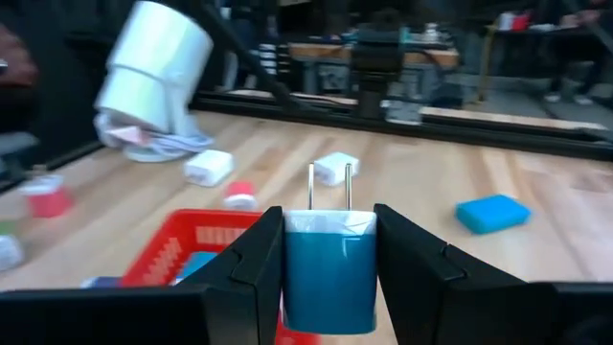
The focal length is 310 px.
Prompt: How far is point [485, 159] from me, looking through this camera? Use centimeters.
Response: 44.3 cm

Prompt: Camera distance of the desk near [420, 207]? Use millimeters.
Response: 337 mm

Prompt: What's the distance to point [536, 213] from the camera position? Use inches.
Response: 12.9 in

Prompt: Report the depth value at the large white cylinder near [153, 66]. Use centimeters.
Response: 38.8 cm

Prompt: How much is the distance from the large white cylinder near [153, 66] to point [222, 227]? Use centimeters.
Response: 26.4 cm

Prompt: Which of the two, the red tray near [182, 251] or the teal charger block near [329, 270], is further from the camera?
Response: the red tray

